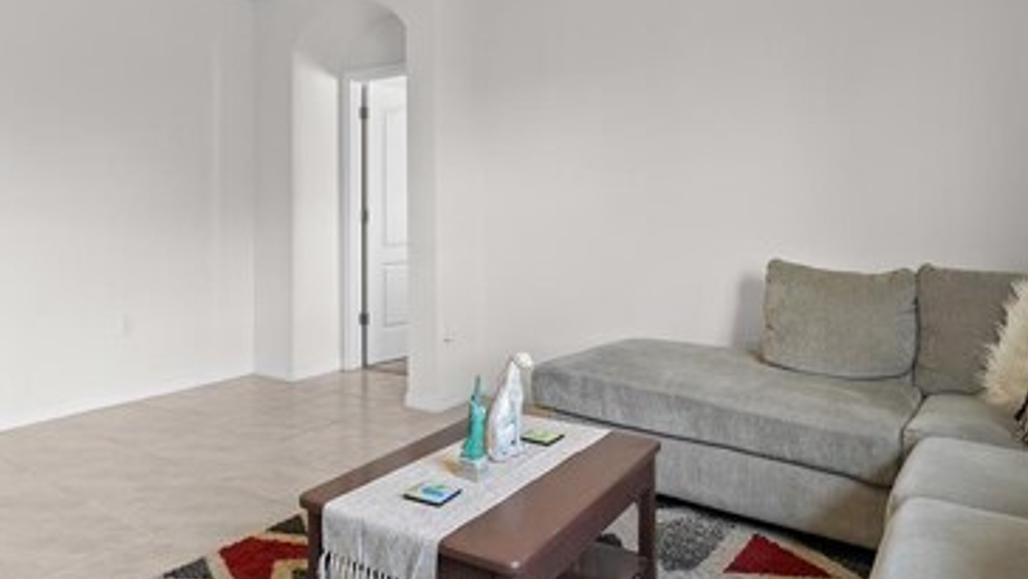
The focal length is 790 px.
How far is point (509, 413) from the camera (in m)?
2.21
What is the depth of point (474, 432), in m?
2.10
